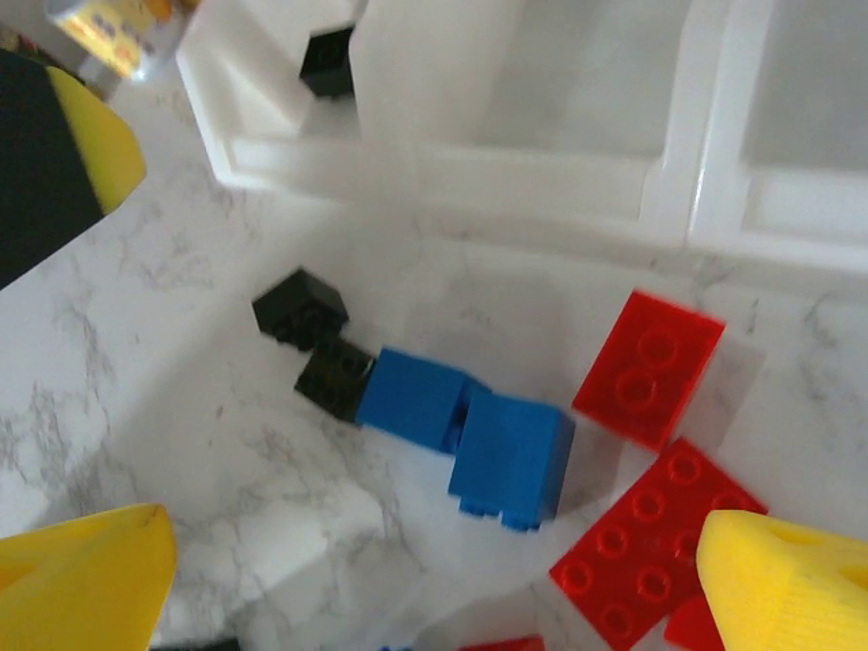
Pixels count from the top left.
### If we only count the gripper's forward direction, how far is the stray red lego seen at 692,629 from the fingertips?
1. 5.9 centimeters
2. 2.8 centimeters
2. 2.8 centimeters

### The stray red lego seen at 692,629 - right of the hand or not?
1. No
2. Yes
2. Yes

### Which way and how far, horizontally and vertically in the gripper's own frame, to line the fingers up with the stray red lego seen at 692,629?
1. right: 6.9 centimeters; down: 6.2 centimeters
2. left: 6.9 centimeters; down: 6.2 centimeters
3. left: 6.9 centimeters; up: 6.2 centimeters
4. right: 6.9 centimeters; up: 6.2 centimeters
1. right: 6.9 centimeters; down: 6.2 centimeters

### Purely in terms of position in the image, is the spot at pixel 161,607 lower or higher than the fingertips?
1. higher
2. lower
2. lower

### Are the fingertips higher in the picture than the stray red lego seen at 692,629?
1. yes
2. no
1. yes

